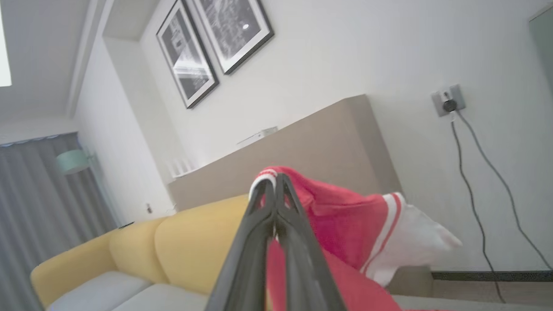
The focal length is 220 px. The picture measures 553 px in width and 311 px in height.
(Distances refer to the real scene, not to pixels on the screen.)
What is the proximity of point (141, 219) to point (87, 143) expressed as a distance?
138.8 cm

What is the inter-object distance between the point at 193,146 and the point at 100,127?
124.1 cm

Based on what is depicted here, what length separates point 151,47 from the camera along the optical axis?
1.84 m

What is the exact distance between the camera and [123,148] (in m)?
2.01

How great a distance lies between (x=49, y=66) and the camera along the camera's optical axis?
2037 millimetres

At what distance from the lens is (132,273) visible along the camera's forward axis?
5.652 feet

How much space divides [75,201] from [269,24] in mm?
3246

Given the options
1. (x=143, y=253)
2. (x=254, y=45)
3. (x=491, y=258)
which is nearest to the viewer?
(x=491, y=258)

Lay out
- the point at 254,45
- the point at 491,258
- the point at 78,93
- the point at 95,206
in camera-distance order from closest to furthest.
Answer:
the point at 491,258, the point at 254,45, the point at 78,93, the point at 95,206

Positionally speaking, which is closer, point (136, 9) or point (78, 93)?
point (136, 9)

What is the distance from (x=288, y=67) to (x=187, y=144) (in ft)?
3.73

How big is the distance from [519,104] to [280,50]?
0.97m

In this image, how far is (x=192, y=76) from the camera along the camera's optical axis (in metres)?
1.58

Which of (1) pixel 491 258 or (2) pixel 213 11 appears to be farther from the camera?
(2) pixel 213 11

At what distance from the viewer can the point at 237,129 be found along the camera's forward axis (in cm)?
148.3

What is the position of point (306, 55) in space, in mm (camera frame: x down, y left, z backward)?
(-485, -145, -1090)

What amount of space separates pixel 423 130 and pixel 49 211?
12.353 ft

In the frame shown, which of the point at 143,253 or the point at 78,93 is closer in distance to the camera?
the point at 143,253

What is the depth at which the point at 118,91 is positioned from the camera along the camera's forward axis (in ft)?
5.84

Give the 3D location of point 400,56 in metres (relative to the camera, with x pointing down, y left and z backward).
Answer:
(-0.382, -0.480, -0.870)

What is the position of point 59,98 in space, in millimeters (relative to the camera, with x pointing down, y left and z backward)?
(-686, 2597, -2545)

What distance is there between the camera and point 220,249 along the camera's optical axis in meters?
0.88

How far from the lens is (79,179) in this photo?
9.295ft
